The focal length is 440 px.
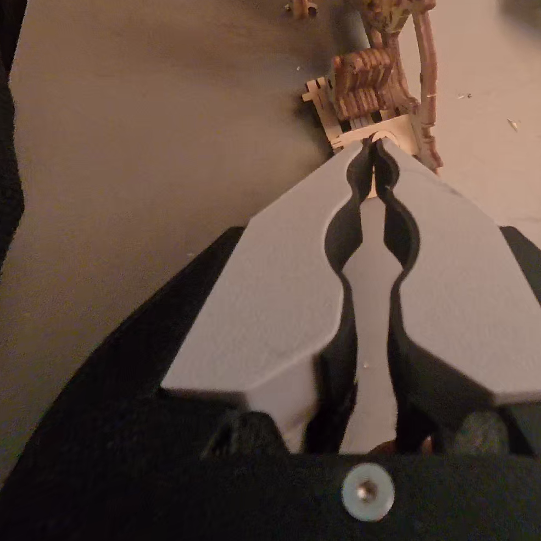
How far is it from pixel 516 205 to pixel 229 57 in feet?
0.426

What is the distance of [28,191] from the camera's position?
0.160m

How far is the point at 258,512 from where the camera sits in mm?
55

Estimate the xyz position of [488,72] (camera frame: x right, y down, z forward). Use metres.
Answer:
(0.095, -0.086, 0.166)

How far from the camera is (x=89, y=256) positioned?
0.161 meters

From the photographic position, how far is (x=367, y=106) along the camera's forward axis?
0.476ft

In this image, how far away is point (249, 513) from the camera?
5.5 centimetres

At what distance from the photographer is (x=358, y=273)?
16.4 cm

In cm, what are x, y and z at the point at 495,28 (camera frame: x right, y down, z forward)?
(10.0, -10.9, 16.6)

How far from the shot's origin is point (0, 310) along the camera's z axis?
160 mm

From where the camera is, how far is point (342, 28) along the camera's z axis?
164 millimetres

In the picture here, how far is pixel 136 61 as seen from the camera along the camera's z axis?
16.1 cm

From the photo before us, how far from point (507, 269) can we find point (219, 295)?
0.175 feet

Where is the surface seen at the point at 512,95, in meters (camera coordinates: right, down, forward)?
(0.106, -0.077, 0.167)

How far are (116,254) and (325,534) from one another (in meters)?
0.126
